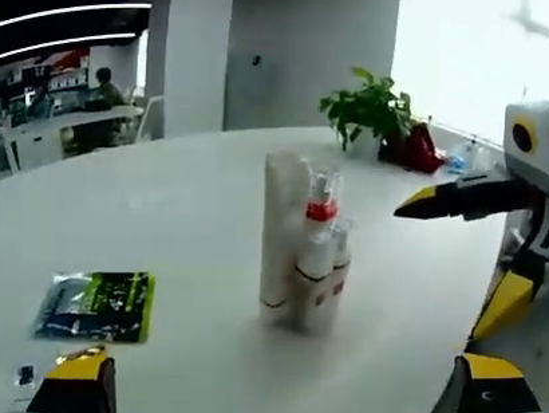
### Farther one, the point at (154, 227) or the point at (328, 195)? Tell me briefly.
The point at (154, 227) lies farther out.

### Farther one, the point at (220, 406) or the point at (68, 294)? Tell me briefly.
The point at (68, 294) lies farther out.

### Farther one, the point at (498, 366) or the point at (307, 244)? Tell me briefly.
The point at (307, 244) lies farther out.

